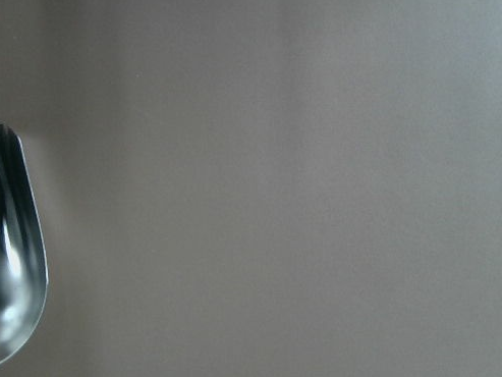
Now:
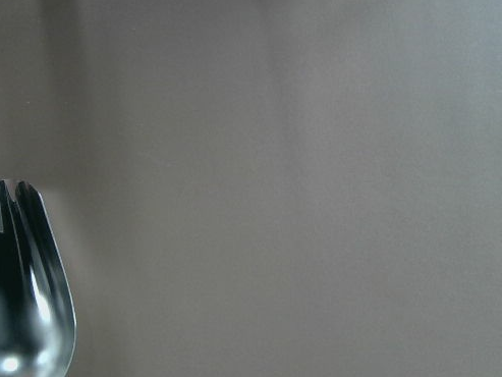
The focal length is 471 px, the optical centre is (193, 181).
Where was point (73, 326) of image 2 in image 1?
[45, 284]
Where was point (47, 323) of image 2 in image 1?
[17, 278]
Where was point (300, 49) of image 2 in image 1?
[315, 12]
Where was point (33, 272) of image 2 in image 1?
[5, 223]
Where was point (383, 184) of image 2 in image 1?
[384, 166]
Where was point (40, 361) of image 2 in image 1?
[6, 316]
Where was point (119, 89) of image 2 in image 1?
[116, 34]
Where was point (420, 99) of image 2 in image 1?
[433, 80]
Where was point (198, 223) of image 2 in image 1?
[187, 188]
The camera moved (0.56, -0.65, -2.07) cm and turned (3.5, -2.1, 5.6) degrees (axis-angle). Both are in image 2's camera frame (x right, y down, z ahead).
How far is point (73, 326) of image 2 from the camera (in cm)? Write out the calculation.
In image 1: (45, 284)
Lens distortion: small
Without the rotation = (45, 284) rotated by (-3.5, 2.1, -5.6) degrees = (74, 327)
Shift in x = 74 - 73 = 1 px, too small to triangulate
Estimated depth: about 29.3 cm
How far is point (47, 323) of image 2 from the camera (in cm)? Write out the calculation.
In image 1: (17, 278)
Lens distortion: small
Without the rotation = (17, 278) rotated by (-3.5, 2.1, -5.6) degrees = (46, 323)
Shift in x = 46 - 47 = -1 px, too small to triangulate
Estimated depth: about 30.6 cm
